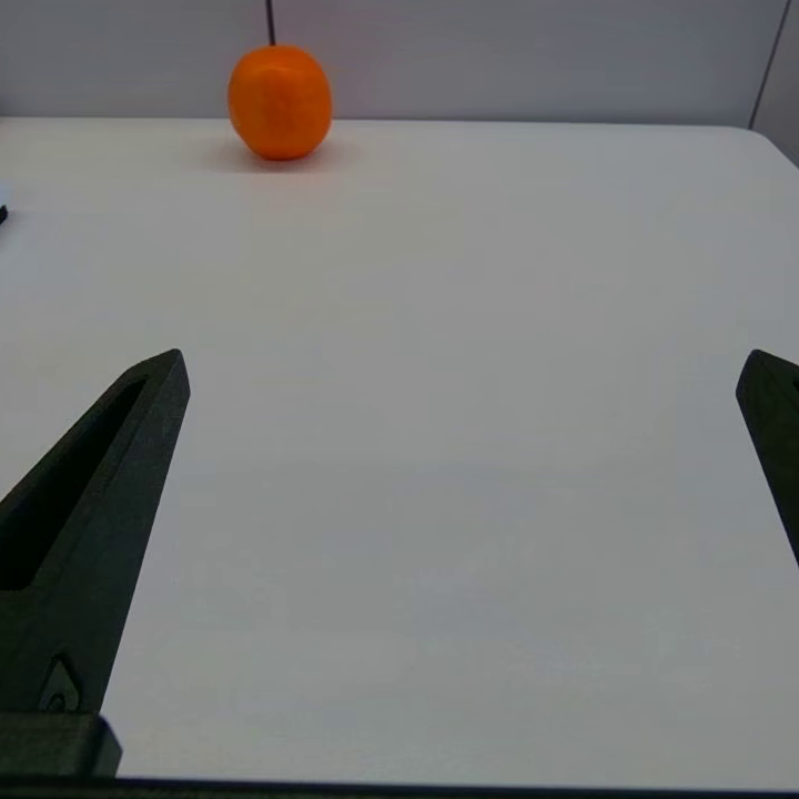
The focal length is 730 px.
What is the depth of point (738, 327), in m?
0.379
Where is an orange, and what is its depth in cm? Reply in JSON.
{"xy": [282, 98], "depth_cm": 52.0}
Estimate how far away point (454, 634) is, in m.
0.245
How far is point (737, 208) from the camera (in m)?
0.496
